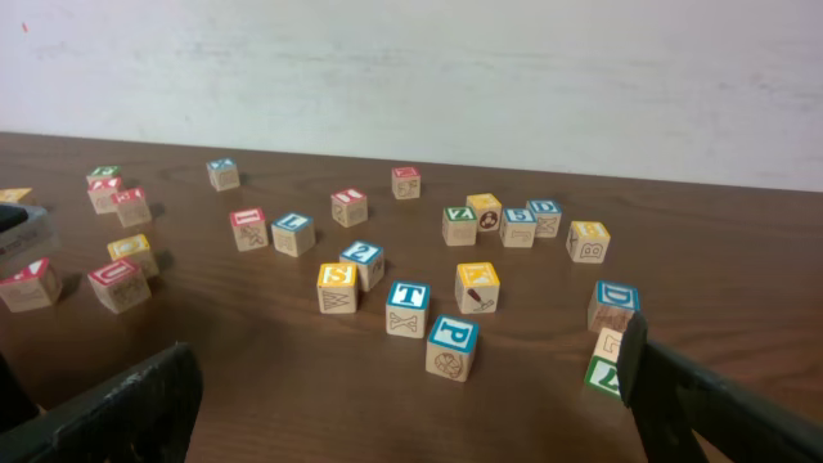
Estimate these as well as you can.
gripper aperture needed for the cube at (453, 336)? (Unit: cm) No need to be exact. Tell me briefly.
Approximately 3 centimetres.
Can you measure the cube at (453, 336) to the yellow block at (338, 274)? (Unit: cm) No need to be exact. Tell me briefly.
I'd say 11 centimetres.
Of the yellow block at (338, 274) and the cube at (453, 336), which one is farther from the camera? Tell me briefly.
The yellow block, I'd say.
